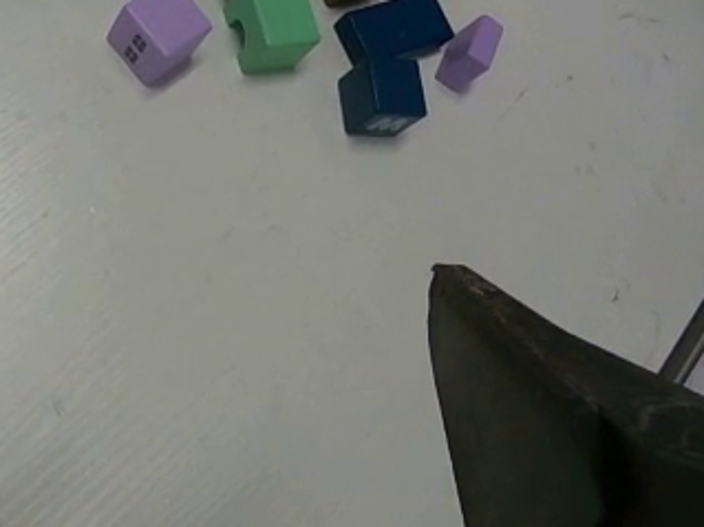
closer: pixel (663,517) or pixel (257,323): pixel (663,517)
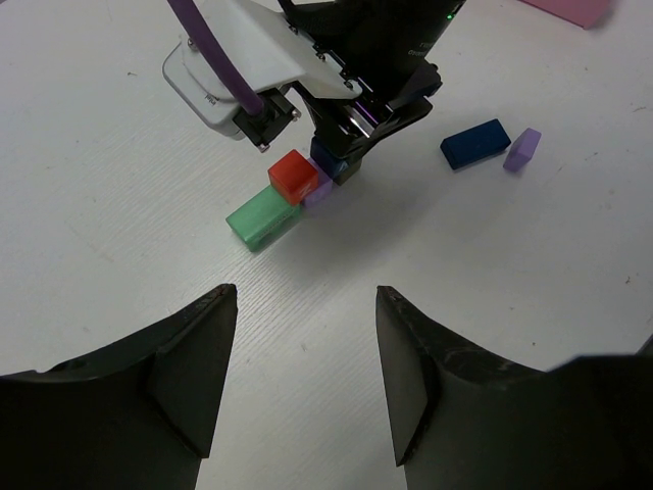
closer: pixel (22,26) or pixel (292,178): pixel (292,178)
